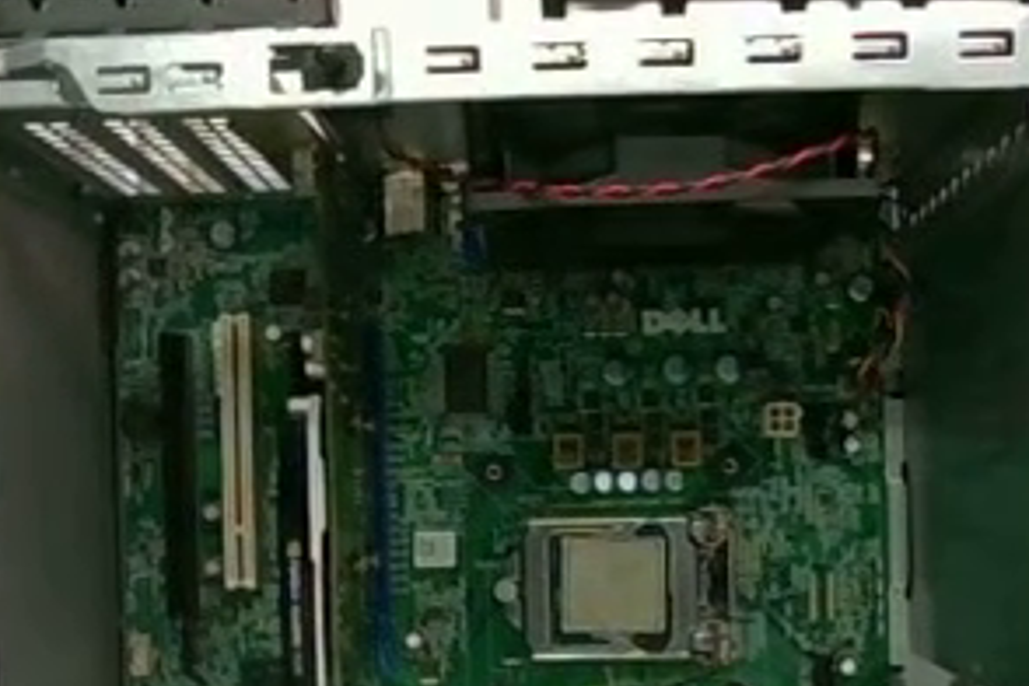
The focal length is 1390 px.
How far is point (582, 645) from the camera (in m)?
0.433
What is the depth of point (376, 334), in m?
0.427
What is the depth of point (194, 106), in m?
0.283
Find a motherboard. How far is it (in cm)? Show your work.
Location: (456, 502)
Edges: (122, 560), (885, 535)
Apparent span = sqrt((885 - 122)^2 + (560 - 535)^2) = 763 px
Real span ≈ 24.2 cm
Distance = focal length * real span / apparent span = 1390 * 24.2 / 763 = 44.1 cm
